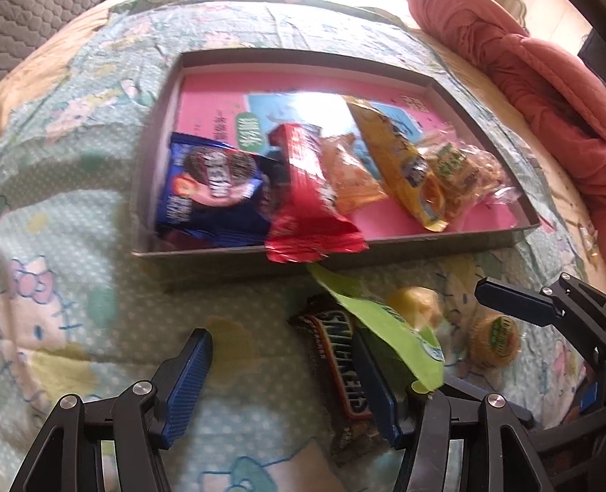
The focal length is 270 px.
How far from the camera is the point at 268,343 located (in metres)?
0.121

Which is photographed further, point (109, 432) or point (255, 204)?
point (255, 204)

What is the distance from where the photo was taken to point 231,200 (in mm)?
120

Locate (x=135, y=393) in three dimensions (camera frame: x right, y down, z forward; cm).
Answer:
(-5.2, 4.6, 6.4)

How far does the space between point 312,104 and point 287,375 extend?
21.4 cm

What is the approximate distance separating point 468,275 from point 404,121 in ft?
0.541

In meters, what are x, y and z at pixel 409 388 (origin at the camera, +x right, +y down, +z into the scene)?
(0.035, 0.044, 0.073)

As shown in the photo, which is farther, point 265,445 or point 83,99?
point 83,99

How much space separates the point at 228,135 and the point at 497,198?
231mm

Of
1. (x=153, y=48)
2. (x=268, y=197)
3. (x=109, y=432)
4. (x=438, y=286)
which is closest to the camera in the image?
(x=109, y=432)

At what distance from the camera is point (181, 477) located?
0.077 meters

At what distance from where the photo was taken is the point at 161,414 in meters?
0.061

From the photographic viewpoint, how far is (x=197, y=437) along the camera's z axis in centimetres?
9.1

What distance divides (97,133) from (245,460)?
0.787 ft

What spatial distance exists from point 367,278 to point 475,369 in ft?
0.325

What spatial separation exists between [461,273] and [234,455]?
0.177 metres

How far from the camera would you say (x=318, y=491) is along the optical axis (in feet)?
0.288

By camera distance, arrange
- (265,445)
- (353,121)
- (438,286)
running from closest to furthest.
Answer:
(265,445) → (438,286) → (353,121)

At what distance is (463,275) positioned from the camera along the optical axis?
0.166 metres

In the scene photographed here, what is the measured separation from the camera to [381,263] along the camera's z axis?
152 mm

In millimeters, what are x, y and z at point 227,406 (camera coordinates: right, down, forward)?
(-33, 72, 103)

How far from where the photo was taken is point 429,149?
0.587ft

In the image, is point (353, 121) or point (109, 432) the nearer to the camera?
point (109, 432)
